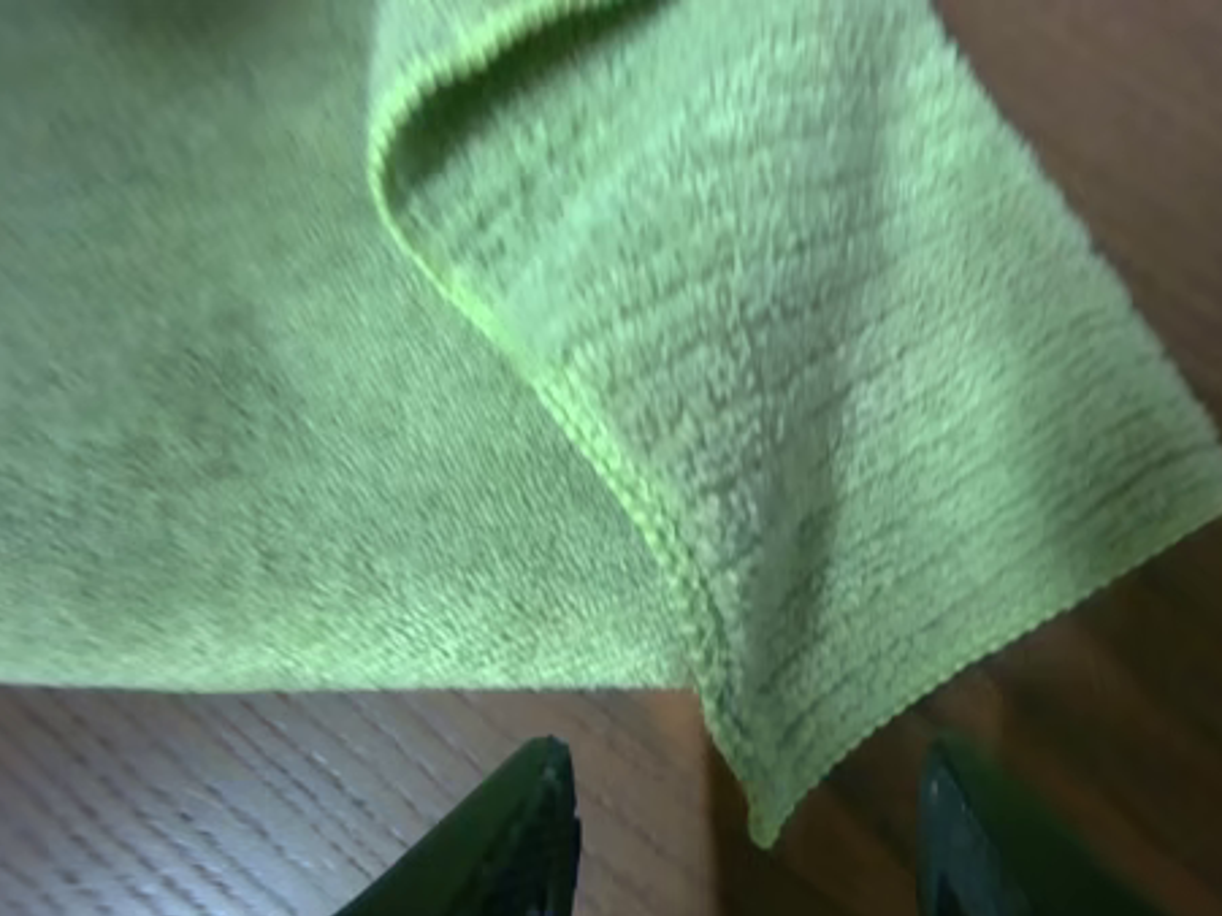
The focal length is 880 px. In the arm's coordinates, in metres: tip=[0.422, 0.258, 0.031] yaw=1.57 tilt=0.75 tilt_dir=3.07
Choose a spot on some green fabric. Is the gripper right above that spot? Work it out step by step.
Green fabric: at (491, 342)
Spot straight below the gripper: (715, 796)
Error right in the picture ≈ -0.037 m
Error up in the picture ≈ 0.069 m
Picture right, in the arm's axes = (cos(yaw), sin(yaw)) = (cos(1.57), sin(1.57)) = (0.001, 1.000)
Picture up, in the arm's axes = (-sin(yaw), cos(yaw)) = (-1.000, 0.001)
Move = error right × picture right + error up × picture up = -0.037 × (0.001, 1.000) + 0.069 × (-1.000, 0.001) = (-0.069, -0.037) m
Goal = tip + move = (0.422, 0.258) + (-0.069, -0.037) = (0.353, 0.221) m
Length of the move = √((-0.069)² + (-0.037)²) = 0.078 m
Lined up (within 0.02 m)? 0.078 ≥ 0.02, so no
